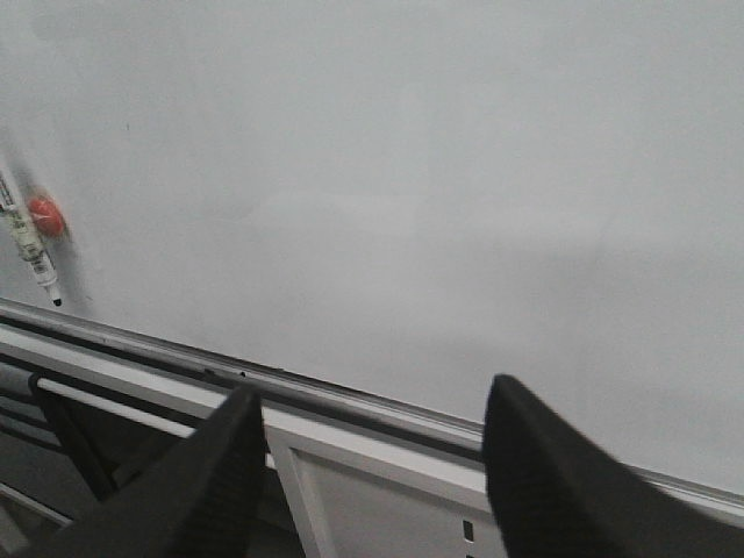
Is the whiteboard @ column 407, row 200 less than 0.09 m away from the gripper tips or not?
No
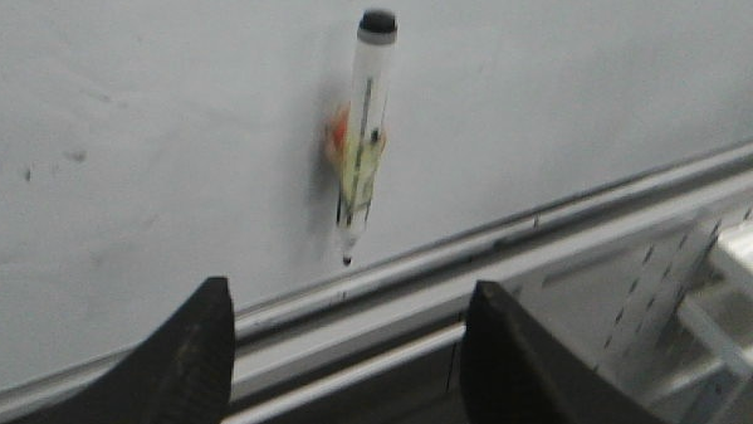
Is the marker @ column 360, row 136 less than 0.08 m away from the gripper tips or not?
No
